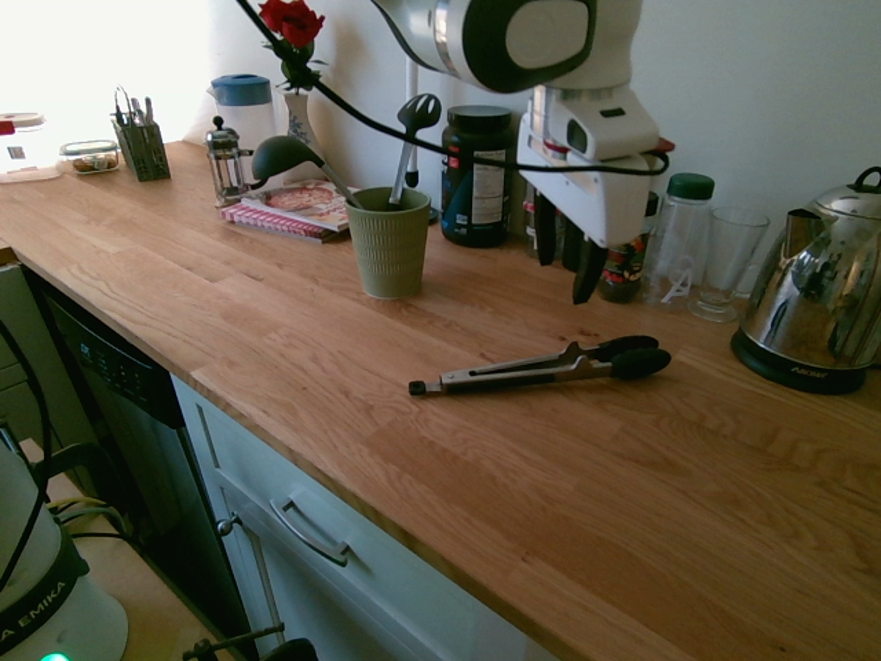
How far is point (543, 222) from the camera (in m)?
0.615
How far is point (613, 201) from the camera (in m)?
0.458
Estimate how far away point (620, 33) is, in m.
0.435
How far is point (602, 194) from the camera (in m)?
0.456
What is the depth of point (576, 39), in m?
0.405
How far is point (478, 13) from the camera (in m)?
0.379
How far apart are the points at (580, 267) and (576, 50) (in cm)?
20.6
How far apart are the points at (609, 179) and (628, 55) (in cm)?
11.0
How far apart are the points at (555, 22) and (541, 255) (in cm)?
28.6
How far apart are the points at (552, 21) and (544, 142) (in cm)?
13.6
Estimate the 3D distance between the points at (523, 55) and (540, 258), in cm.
27.9
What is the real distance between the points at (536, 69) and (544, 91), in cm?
7.4
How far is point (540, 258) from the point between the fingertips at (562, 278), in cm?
4.2
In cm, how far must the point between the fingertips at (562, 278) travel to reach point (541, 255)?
4.2
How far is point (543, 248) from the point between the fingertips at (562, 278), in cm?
4.5
